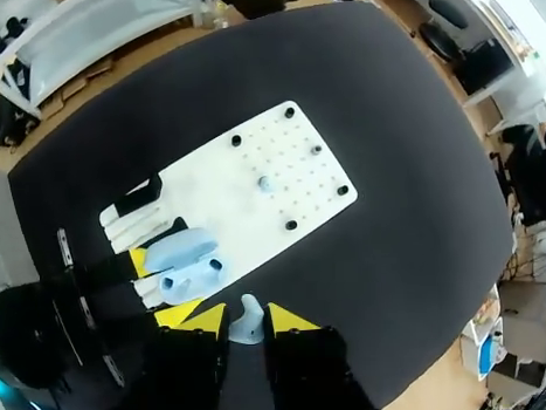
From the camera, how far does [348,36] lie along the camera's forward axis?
0.371 m

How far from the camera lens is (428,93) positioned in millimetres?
378

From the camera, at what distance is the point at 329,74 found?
1.129 feet

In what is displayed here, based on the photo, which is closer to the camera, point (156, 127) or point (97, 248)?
point (97, 248)

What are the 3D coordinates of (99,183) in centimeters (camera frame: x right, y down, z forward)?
(-22.7, -3.2, 26.8)

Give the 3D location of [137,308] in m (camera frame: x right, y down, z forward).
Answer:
(-0.165, 0.126, 0.251)

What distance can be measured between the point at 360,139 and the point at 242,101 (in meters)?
0.173

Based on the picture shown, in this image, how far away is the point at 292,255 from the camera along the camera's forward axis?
11.40 inches

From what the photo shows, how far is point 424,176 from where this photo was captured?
1.116 feet

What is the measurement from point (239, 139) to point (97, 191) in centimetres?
19.9

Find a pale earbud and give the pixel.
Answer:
(247,322)

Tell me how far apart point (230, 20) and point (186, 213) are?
57.10 inches

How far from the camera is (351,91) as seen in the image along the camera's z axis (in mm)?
344

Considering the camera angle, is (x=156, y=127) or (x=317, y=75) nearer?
(x=156, y=127)

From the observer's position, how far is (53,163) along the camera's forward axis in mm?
260

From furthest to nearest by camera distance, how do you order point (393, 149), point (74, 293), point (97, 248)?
point (393, 149), point (97, 248), point (74, 293)

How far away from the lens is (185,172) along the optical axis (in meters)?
0.282

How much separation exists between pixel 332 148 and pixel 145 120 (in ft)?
0.841
